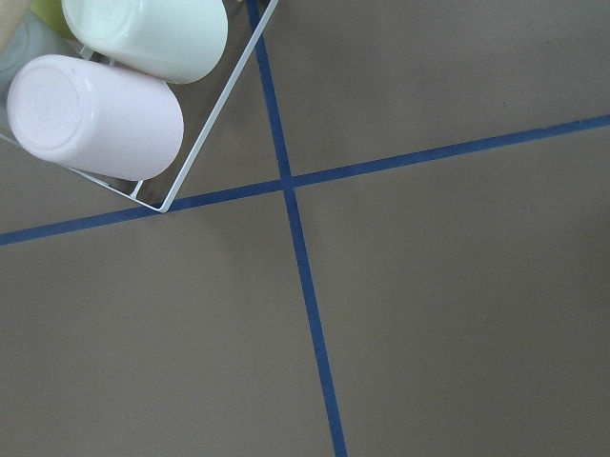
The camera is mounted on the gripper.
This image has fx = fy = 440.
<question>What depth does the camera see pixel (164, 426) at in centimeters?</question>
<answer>37.5</answer>
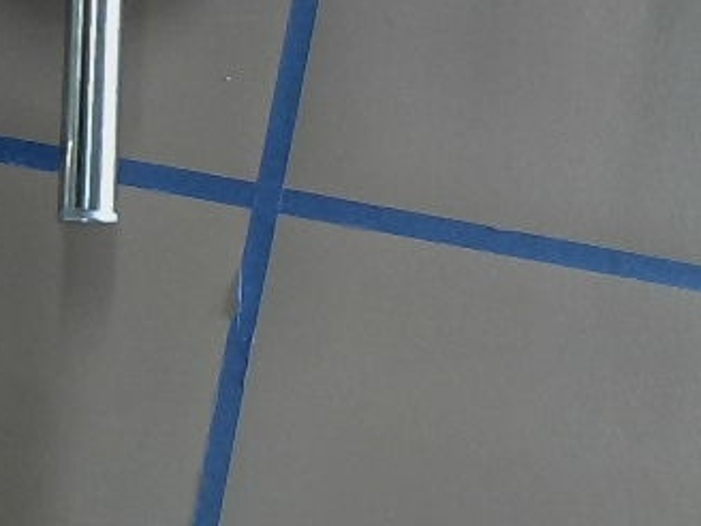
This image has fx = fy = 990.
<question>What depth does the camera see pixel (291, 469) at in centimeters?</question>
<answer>37.7</answer>
